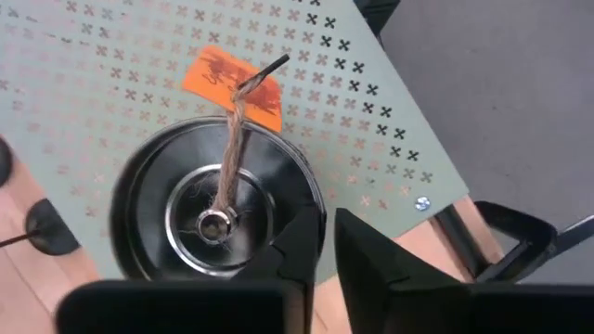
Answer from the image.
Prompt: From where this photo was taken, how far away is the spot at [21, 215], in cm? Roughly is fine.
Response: 35 cm or so.

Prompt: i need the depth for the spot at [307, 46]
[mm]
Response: 181 mm from the camera.

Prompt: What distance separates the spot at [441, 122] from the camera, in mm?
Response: Estimated at 1057 mm.

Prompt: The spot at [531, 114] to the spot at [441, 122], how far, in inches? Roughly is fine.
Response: Roughly 12 in.

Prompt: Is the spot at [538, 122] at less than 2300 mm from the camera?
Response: yes

